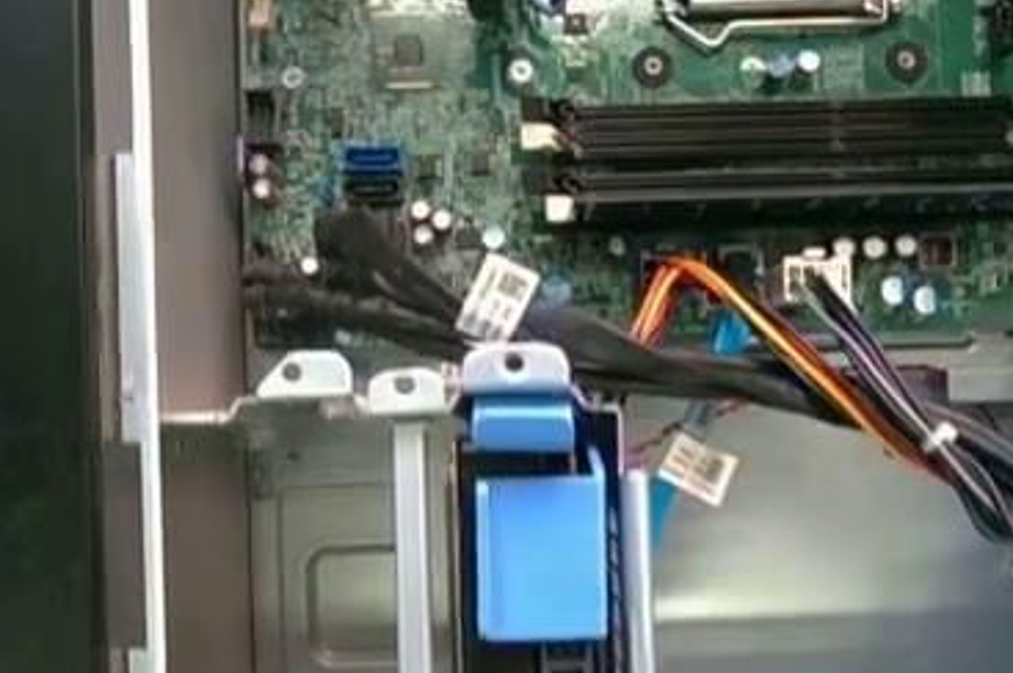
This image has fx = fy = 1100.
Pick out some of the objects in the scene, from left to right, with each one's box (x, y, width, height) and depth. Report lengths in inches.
blue plastic latch: [469, 394, 108, 61]; 6.9 in
blue plastic latch: [475, 455, 135, 188]; 7.0 in
light blue ribbon cable: [649, 309, 102, 243]; 11.1 in
yellow cable: [649, 257, 284, 217]; 11.2 in

